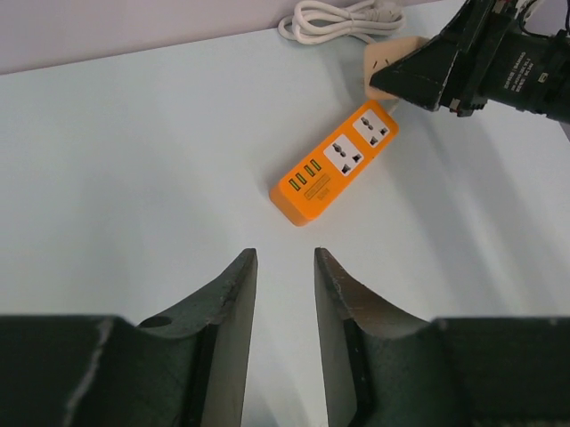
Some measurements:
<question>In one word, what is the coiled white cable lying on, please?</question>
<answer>Table</answer>
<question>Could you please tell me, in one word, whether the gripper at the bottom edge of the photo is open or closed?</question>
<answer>Open</answer>
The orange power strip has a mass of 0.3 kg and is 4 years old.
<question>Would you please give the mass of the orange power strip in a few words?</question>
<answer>0.3 kg</answer>
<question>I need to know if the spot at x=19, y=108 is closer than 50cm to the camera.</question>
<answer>yes</answer>
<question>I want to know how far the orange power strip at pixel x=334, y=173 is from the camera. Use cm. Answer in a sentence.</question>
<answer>The z-distance from the camera to the orange power strip at pixel x=334, y=173 is 34.2cm.</answer>
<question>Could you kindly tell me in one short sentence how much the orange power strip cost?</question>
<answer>I can't tell its price from the photo.</answer>
